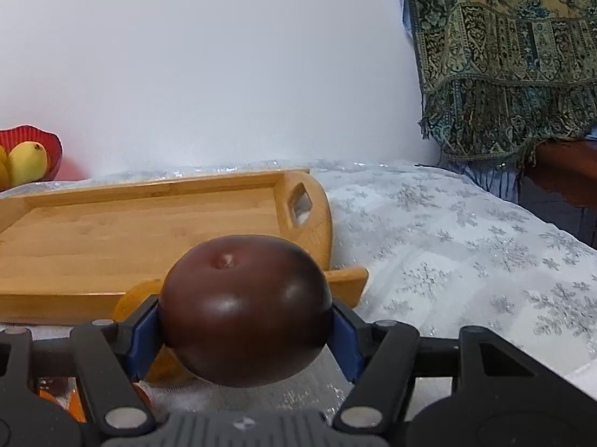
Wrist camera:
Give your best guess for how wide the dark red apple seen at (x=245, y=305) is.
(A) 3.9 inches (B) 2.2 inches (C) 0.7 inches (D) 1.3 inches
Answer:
B
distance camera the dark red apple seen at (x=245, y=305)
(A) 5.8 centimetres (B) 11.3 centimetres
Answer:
B
